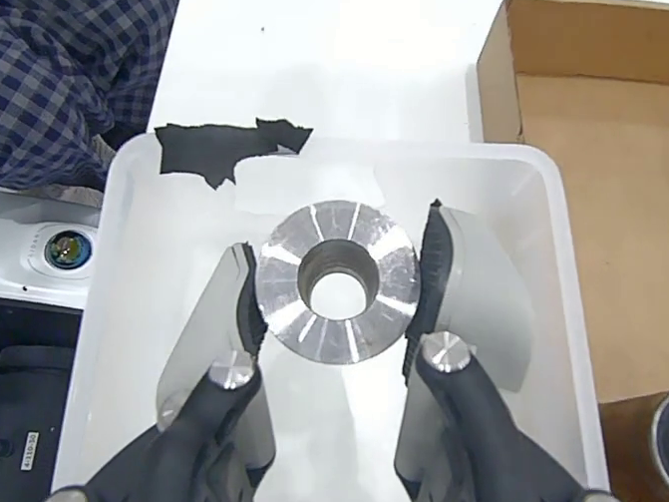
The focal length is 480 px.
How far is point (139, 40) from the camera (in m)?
0.51
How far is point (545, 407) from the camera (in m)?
0.20
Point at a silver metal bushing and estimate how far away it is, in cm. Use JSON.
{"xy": [320, 228], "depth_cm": 11.8}
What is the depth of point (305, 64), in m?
0.35
